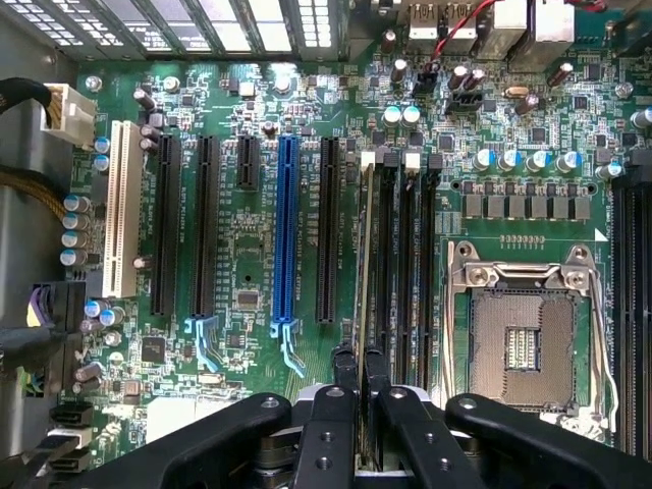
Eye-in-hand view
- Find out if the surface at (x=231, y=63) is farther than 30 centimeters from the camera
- no
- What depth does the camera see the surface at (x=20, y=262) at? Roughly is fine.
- The image puts the surface at (x=20, y=262) at a depth of 19 centimeters.
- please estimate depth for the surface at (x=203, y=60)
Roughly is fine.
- From the lens, the surface at (x=203, y=60) is about 21 centimeters away.
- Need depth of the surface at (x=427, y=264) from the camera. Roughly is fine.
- The scene depth at the surface at (x=427, y=264) is 19 centimeters.
